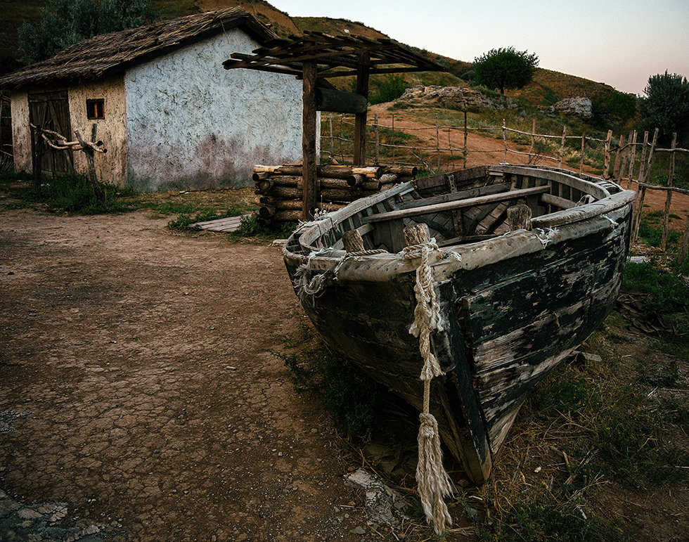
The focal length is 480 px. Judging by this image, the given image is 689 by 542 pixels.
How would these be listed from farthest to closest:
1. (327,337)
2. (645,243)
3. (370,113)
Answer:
(370,113) → (645,243) → (327,337)

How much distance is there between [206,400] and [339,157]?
15.0 metres

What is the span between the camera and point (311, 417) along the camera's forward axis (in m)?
3.04

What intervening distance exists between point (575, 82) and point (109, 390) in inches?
2304

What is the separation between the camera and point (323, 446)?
2783 millimetres

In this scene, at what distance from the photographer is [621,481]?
259 centimetres

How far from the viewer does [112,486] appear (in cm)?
240

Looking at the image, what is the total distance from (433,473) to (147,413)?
1934 mm

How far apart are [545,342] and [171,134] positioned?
1139 cm

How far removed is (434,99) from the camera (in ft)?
93.6

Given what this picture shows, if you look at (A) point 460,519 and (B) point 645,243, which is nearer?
(A) point 460,519

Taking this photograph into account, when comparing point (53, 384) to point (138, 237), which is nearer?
point (53, 384)

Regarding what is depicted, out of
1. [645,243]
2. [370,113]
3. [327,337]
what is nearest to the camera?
[327,337]

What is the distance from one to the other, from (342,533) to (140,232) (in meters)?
7.31

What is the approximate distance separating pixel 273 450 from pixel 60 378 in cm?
178

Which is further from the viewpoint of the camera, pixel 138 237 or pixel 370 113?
pixel 370 113

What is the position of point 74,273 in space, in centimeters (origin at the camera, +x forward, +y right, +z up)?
(590, -333, -3)

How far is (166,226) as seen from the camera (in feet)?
28.8

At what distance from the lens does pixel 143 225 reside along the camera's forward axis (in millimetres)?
8844

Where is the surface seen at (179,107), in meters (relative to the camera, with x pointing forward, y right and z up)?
(11.88, -4.09, 4.06)

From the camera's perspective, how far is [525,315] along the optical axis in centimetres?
234

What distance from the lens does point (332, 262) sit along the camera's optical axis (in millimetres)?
2354

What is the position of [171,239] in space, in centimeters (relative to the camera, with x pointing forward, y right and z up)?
(791, -285, 52)
